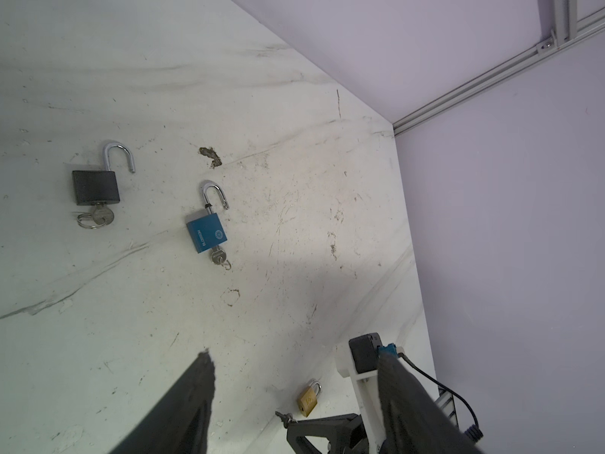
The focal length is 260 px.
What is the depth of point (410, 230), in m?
0.78
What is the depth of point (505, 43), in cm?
58.0
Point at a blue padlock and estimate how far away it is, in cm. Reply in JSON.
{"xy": [206, 232], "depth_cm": 29.3}
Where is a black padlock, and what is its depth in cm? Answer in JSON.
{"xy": [95, 183], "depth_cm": 23.5}
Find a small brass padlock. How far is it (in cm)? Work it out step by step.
Position in the image: (307, 399)
Edges: (299, 411), (320, 384)
Size in the image = sqrt((320 - 299)^2 + (411 - 384)^2) = 34 px
True size: about 4.5 cm
Distance from the camera = focal length * true size / size in the image = 260 * 4.5 / 34 = 34.4 cm
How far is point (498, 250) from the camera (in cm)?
62.5
